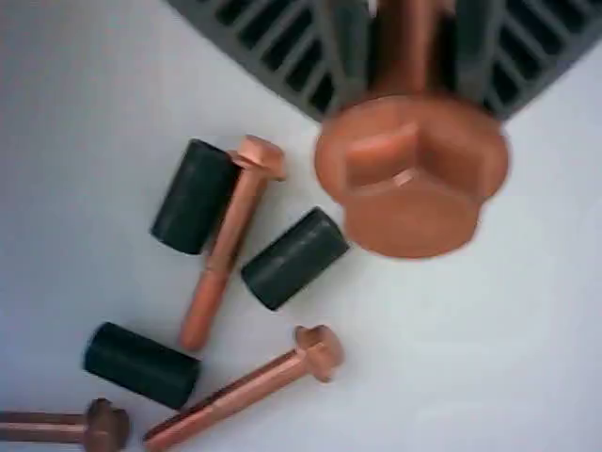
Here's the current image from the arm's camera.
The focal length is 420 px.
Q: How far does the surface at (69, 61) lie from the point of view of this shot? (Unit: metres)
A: about 0.255 m
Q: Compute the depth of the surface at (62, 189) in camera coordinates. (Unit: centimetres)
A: about 25.3 cm
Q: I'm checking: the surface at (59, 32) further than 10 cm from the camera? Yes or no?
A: yes
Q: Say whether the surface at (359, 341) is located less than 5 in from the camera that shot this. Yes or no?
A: no
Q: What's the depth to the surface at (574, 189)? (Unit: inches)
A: about 9.6 in
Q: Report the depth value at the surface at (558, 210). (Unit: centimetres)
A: about 24.4 cm
